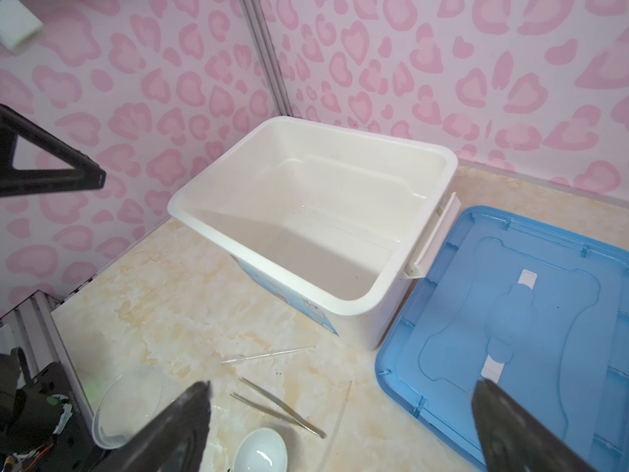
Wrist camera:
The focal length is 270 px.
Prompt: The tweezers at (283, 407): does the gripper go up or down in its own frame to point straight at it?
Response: down

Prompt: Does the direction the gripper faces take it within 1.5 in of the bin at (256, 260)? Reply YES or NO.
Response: NO

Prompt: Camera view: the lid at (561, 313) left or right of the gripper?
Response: right

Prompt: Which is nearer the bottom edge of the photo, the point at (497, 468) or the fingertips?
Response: the point at (497, 468)

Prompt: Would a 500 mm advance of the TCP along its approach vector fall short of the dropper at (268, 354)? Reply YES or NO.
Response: NO

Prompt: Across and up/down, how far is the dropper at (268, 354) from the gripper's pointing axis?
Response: 10.1 cm left, 22.6 cm down

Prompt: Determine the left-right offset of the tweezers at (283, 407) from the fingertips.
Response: 7.1 cm left

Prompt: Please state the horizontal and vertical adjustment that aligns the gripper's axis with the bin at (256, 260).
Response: 8.2 cm left, 5.2 cm down

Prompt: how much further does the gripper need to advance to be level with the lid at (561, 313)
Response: 20.7 cm

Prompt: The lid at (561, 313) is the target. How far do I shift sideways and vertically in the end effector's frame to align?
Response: 28.9 cm right, 14.6 cm down

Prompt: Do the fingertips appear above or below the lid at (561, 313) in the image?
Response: below

